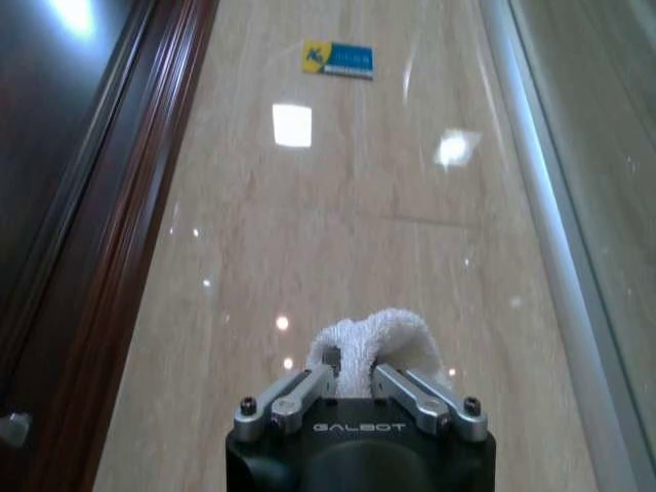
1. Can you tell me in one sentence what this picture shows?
A robot gripper holds a white, fluffy cloth in front of a shiny beige surface.
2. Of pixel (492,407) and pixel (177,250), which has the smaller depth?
pixel (492,407)
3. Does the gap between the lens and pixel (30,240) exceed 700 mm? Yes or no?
no
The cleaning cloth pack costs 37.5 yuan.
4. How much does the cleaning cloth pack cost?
The cleaning cloth pack costs 37.5 yuan.
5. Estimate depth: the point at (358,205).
about 432 mm
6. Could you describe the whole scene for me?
A black and silver gripper holds a white cloth over a polished beige surface that reflects several lights. Dark, reddish-brown panelling runs along the left side, and a silvery strip runs along the right. A small blue and yellow rectangle sits near the top.
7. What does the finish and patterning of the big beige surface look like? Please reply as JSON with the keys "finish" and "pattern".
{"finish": "glossy", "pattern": "faint lengthwise streaks"}
